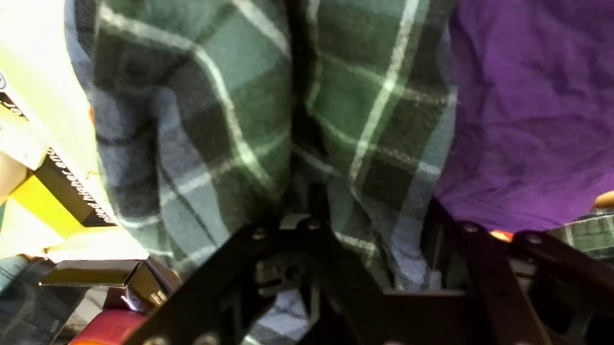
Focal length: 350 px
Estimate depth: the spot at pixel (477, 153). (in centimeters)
15.8
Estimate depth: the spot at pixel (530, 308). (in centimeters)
8.0
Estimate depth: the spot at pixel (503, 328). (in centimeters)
7.3
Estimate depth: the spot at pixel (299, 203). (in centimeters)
15.1
